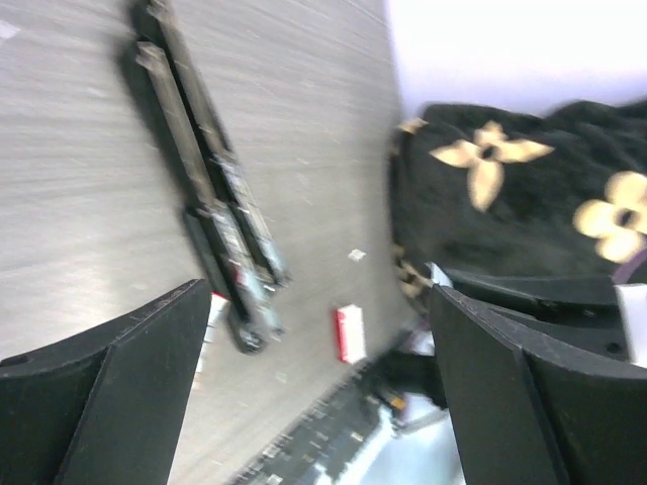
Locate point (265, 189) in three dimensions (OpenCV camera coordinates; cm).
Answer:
(-6.4, -6.0, 43.6)

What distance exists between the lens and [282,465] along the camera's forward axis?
41.3 cm

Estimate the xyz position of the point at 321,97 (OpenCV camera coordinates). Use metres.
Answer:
(-0.002, -0.204, 0.552)

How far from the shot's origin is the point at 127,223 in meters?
0.30

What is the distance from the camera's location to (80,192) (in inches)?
10.84

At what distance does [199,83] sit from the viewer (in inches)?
13.47

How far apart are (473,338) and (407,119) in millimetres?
771

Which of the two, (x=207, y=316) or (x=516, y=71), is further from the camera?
(x=516, y=71)

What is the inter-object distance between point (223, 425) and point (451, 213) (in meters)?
0.45

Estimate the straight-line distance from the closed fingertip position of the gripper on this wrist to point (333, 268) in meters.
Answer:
0.38

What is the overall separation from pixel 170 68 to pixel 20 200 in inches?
5.97

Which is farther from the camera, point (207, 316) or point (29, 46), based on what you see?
point (29, 46)

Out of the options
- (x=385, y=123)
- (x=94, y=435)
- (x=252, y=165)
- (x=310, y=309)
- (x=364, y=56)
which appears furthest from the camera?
(x=385, y=123)

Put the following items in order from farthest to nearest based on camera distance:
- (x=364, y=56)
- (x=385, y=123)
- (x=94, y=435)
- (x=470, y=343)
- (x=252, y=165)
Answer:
(x=385, y=123)
(x=364, y=56)
(x=252, y=165)
(x=470, y=343)
(x=94, y=435)

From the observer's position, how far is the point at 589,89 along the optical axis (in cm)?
65.3

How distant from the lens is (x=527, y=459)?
3.10 inches

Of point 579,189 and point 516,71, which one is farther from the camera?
point 516,71

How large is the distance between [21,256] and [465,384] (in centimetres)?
26.5

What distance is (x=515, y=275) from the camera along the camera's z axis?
0.58 m

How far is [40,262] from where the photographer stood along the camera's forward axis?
25.2 centimetres

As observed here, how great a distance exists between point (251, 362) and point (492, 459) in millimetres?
326

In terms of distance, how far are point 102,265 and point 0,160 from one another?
8.9 centimetres

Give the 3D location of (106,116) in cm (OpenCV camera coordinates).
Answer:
(-16.4, -9.6, 29.6)

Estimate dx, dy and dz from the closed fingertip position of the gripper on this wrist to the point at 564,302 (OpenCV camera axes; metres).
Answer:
(0.161, 0.022, 0.109)

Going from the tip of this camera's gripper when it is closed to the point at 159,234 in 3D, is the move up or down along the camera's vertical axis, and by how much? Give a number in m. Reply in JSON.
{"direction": "up", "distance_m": 0.024}

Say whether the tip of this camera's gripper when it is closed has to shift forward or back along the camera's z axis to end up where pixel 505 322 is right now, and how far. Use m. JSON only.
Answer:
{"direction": "back", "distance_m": 0.047}

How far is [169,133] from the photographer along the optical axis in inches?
12.47
